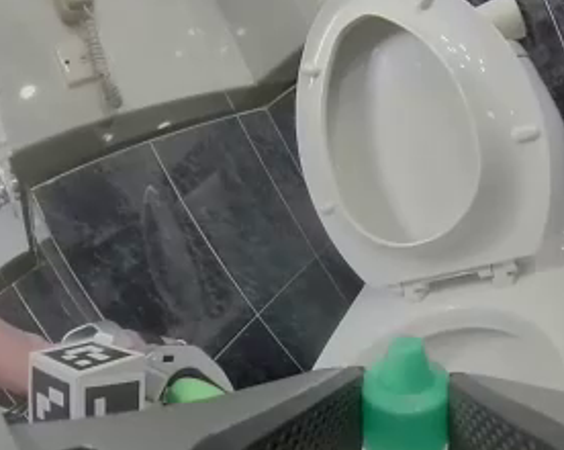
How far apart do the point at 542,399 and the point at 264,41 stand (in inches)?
34.23

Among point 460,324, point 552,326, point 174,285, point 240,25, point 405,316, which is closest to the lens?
point 552,326

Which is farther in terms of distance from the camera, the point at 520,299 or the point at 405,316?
the point at 405,316

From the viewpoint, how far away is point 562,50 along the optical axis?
33.6 cm

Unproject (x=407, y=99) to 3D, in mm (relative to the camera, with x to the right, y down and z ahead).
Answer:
(162, -175, 380)

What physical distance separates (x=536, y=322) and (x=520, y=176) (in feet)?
0.549

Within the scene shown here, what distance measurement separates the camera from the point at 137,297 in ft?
1.784

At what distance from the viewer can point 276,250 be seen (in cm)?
74.9

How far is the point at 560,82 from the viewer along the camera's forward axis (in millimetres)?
362

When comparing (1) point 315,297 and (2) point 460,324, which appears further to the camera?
(1) point 315,297

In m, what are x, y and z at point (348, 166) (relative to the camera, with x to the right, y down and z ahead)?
(0.093, -0.085, 0.443)

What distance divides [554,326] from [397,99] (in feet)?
1.170

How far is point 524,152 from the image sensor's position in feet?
0.838

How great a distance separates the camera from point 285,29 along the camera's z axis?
69.5 cm

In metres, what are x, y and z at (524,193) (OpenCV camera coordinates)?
(0.259, -0.035, 0.265)

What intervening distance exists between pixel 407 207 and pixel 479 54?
0.768 ft

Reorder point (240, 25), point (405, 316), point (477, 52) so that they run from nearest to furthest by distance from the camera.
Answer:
point (477, 52), point (405, 316), point (240, 25)

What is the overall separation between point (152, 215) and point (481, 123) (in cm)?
55.6

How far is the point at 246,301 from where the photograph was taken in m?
0.666

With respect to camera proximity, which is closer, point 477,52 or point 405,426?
point 405,426

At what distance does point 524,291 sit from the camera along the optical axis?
29.2cm

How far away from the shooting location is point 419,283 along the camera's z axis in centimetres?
41.2

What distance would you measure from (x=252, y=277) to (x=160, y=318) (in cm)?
20.7
